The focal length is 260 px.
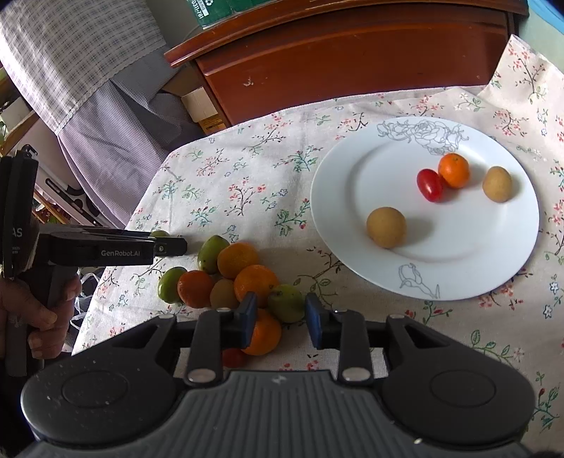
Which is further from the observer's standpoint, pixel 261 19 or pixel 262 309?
pixel 261 19

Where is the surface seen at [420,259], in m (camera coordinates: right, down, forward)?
(0.097, 0.015, 0.160)

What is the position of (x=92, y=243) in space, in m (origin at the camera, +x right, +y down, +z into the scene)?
(-0.128, 0.005, 0.148)

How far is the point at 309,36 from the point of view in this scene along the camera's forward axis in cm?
24.5

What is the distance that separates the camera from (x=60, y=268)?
150mm

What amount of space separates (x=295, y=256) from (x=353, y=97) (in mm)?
235

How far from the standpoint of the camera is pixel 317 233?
0.702 feet

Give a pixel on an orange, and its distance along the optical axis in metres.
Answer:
(264, 336), 0.154 metres

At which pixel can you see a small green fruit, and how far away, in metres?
(286, 303), 0.162 metres

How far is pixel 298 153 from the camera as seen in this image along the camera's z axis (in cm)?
28.9

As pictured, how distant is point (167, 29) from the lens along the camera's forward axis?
55.3 cm

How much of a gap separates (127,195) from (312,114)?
1.641 feet

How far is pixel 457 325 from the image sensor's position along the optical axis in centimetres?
12.9

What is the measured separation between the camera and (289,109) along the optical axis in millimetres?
337

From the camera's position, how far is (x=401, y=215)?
163 mm

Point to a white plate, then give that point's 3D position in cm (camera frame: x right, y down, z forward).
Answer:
(353, 176), at (6.8, -5.5, 22.7)

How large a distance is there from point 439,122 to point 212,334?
0.282 meters

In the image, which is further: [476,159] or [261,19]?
[261,19]

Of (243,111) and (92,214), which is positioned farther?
(92,214)

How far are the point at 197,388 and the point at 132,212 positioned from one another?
65.0 centimetres
